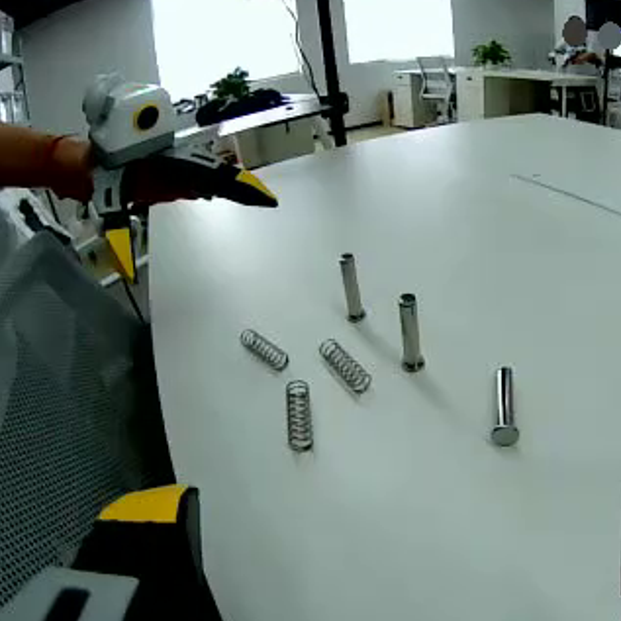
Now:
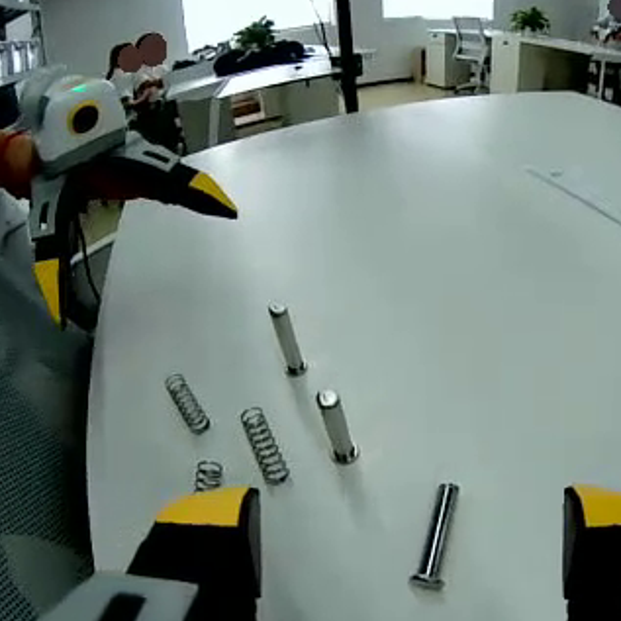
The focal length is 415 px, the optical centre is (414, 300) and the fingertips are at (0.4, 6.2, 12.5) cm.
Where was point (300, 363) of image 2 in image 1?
[360, 310]
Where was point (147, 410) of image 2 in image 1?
[224, 361]
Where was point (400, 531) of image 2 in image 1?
[470, 408]
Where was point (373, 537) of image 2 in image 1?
[448, 415]
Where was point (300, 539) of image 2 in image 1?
[385, 427]
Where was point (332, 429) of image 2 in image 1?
[407, 337]
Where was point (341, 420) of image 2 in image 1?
[414, 329]
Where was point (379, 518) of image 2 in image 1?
[450, 402]
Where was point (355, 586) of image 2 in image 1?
[442, 452]
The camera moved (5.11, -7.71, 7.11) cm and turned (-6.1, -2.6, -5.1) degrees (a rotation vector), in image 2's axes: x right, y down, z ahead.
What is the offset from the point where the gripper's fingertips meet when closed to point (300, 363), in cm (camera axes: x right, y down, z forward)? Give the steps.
Same point in image 1: (360, 310)
Lens distortion: small
Without the rotation = (360, 310) rotated by (6.1, 2.6, 5.1) degrees = (380, 262)
Disparity in y = 262 - 363 = -101 px
Pixels from centre = 262 - 300 = -38 px
Depth = (focal length * move down - pixels from centre * move ahead) / disparity = (415 * (-7.71) - (-38) * 7.11) / (-101) = (-3199.65 - (-270.18)) / (-101) = -2929.47 / (-101) = 29.0 cm
Right of the camera ≈ -8.3 cm
Down from the camera ≈ 4.6 cm
From the fingertips = (right, down, depth) - fingertips = (-8.3, 4.6, 29.0) - (0.4, 6.2, 12.5) = (-8.7, -1.6, 16.5) cm
If I closed now, would that point be between the fingertips? no
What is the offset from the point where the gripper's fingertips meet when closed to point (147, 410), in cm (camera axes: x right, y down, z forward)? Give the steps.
Same point in image 1: (224, 361)
Lens distortion: too large to triangulate
Depth by eye ≈ 25.3 cm
Right of the camera ≈ -19.7 cm
Down from the camera ≈ 8.2 cm
From the fingertips = (right, down, depth) - fingertips = (-19.7, 8.2, 25.3) - (0.4, 6.2, 12.5) = (-20.1, 2.0, 12.8) cm
If I closed now, would that point be between the fingertips? no
